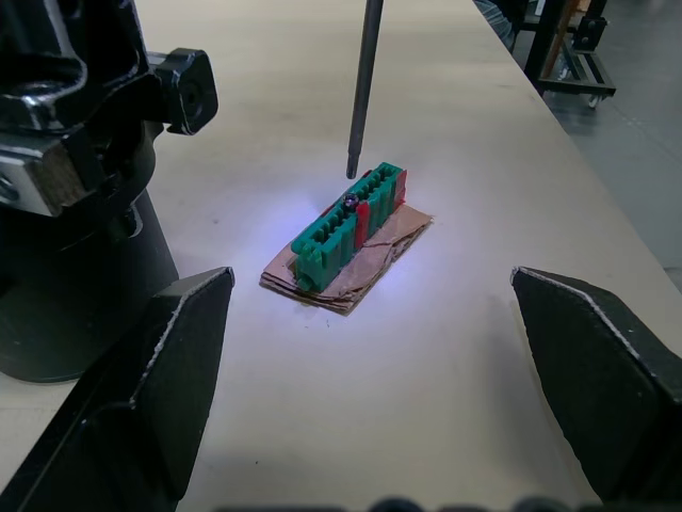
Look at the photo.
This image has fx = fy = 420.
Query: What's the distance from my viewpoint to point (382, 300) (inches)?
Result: Approx. 4.4 inches.
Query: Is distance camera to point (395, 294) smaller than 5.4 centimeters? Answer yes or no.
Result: No.
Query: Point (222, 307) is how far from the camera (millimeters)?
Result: Approx. 85 millimeters.
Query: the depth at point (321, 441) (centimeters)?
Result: Approx. 8.6 centimeters.
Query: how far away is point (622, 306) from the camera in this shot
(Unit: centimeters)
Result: Approx. 7.2 centimeters.
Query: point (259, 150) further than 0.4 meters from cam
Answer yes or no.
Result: No.
